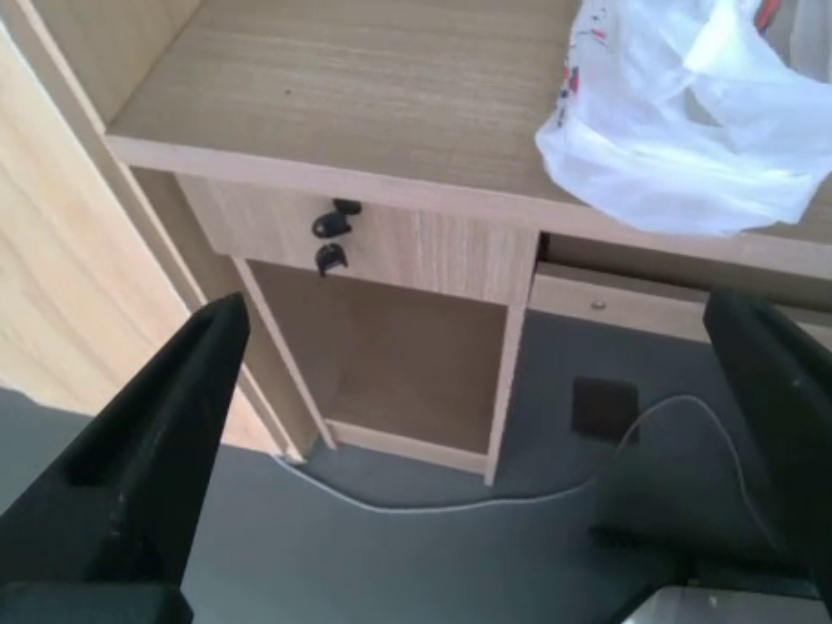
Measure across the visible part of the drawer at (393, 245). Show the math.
Real size: about 28.5 cm
Endpoints: (193, 210), (525, 268)
Size in pixels = sqrt((525 - 193)^2 + (268 - 210)^2) = 337 px
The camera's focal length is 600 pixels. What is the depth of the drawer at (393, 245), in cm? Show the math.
Depth = focal length * real size / size in pixels = 600 * 28.5 / 337 = 50.7 cm
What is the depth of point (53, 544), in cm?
7.3
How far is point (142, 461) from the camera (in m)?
0.086
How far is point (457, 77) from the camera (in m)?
0.452
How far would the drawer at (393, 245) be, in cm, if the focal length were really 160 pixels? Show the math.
Depth = focal length * real size / size in pixels = 160 * 28.5 / 337 = 13.5 cm
